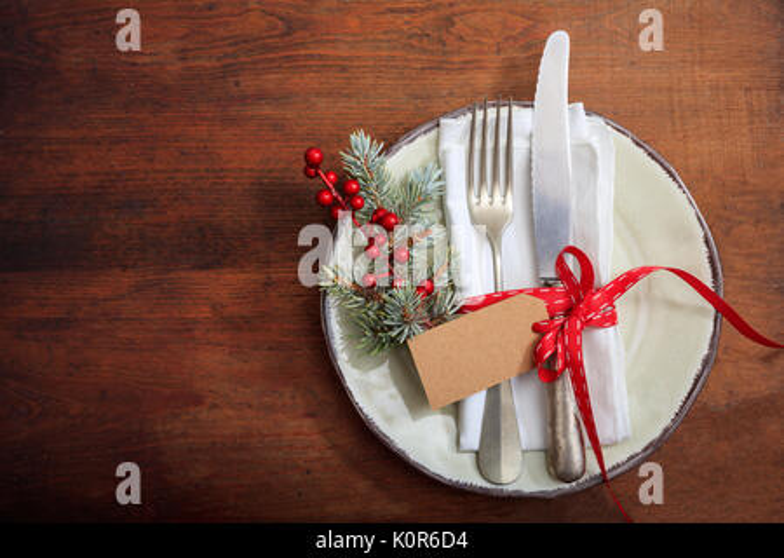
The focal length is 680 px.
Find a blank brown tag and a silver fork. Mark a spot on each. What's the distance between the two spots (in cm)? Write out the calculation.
Blank brown tag: at (478, 349), depth ≈ 34.5 cm
Silver fork: at (493, 225), depth ≈ 36.8 cm
Offset across the image ≈ 6.6 cm
Depth offset = 36.8 - 34.5 = 2.3 cm
Straight-line distance = √(offset across the image² + depth offset²) = √(6.6² + 2.3²) = 7.0 cm
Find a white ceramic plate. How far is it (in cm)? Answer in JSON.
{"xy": [643, 330], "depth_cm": 37.3}
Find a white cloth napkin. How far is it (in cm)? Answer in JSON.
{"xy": [523, 265], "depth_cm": 37.1}
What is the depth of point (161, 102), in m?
0.418
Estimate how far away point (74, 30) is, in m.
0.424
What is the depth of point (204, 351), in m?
0.405
